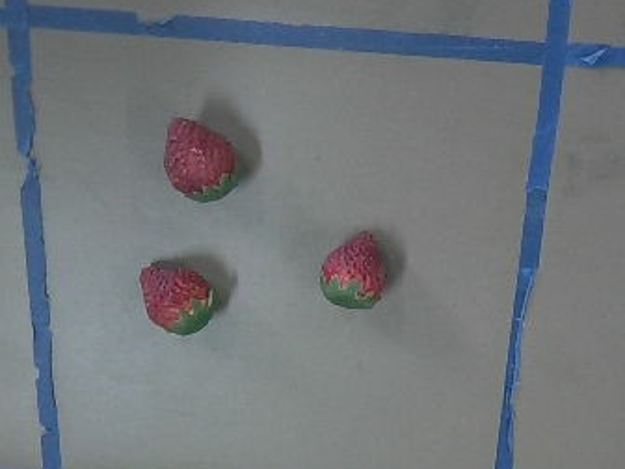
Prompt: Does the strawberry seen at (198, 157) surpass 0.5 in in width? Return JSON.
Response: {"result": true}

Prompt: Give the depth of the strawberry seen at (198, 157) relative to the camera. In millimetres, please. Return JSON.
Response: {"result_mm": 378}

